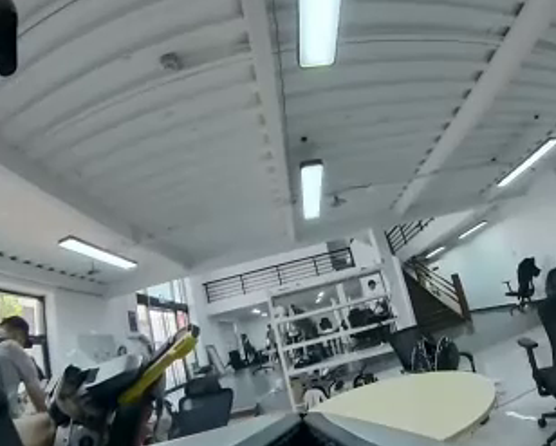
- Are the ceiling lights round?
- No, they are long rectangles.
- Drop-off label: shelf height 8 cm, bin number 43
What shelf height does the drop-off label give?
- 8 cm
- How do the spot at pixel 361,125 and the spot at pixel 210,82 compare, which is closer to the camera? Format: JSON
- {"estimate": "spot at pixel 210,82"}
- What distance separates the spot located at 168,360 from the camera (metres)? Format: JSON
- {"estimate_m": 0.22}
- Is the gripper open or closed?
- The gripper's fingers can't be clearly seen, so it isn't possible to tell.
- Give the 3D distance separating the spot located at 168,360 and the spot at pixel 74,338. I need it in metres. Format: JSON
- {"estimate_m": 4.53}
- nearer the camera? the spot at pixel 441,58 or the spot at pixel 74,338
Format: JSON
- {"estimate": "spot at pixel 441,58"}
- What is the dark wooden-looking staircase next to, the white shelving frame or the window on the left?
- The staircase is next to the white shelving frame.
